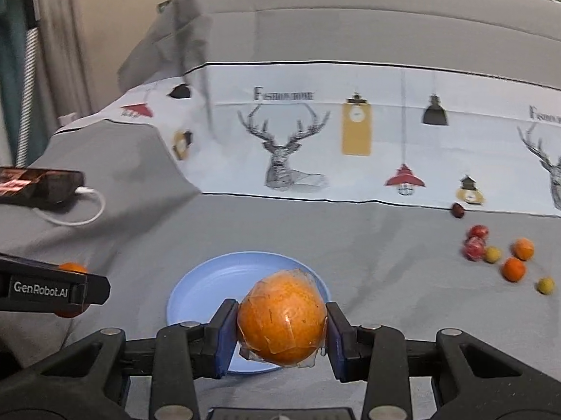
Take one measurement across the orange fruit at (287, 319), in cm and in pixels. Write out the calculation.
Actual size: about 3.3 cm
Edge pixels: (250, 291), (320, 344)
Size in the image = sqrt((320 - 250)^2 + (344 - 291)^2) = 88 px
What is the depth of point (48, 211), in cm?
39.3
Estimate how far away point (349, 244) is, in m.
0.575
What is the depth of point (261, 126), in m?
0.772
